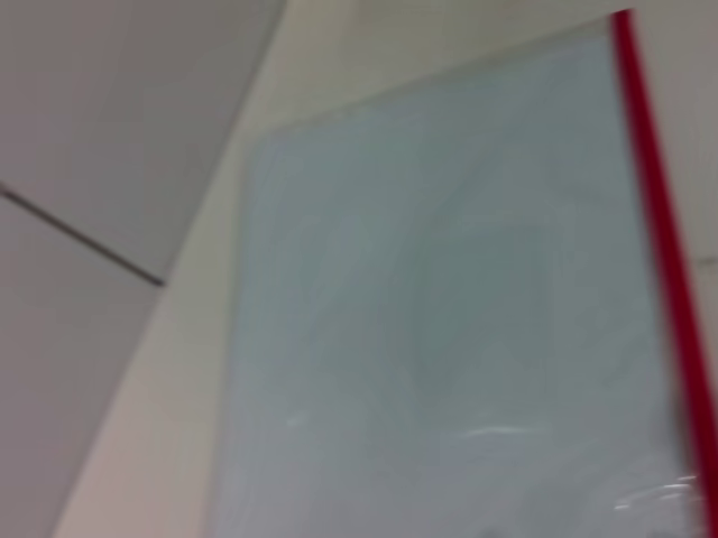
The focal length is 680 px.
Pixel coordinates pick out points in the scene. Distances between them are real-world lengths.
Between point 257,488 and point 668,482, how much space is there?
18.7 cm

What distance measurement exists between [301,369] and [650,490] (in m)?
0.172

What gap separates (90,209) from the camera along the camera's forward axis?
0.378m

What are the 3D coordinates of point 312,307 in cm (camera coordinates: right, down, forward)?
(-2.1, 2.0, 37.1)

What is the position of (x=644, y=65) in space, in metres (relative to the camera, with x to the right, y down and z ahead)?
(0.143, -0.101, 0.337)

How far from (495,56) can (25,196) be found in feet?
0.853

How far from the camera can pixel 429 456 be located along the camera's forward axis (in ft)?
1.007

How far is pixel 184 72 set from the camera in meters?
0.418

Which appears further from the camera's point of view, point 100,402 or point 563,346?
point 100,402

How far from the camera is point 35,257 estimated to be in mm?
358

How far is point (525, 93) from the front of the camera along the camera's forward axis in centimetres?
36.3

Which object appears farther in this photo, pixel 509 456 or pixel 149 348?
pixel 149 348

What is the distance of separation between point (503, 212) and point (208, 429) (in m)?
0.193

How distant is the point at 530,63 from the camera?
0.370 metres

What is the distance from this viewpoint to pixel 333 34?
45.6 cm

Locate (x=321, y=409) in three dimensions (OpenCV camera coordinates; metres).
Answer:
(-0.015, 0.069, 0.342)

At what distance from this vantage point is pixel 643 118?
1.069 feet

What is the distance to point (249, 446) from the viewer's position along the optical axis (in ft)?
1.158

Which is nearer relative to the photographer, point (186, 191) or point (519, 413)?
point (519, 413)

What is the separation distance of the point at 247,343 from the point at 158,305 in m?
0.079

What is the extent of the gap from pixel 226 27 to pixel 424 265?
0.706 ft
